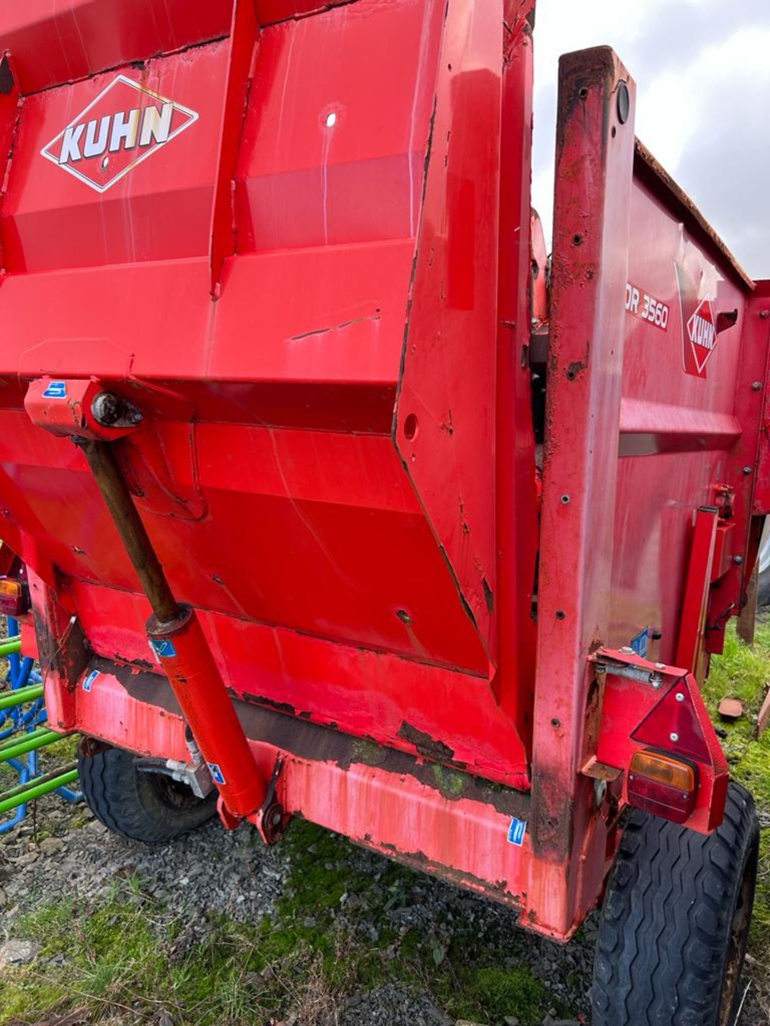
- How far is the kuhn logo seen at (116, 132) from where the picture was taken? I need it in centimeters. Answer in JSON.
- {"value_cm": 158}
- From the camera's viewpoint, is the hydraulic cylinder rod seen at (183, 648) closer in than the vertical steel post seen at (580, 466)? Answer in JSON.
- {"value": false}
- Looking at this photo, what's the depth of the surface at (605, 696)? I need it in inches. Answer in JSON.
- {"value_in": 63}
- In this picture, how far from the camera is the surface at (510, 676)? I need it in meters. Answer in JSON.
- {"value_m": 1.63}
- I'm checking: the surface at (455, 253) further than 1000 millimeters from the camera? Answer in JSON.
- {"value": true}
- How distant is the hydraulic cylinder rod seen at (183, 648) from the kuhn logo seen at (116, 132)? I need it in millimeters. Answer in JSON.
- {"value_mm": 920}
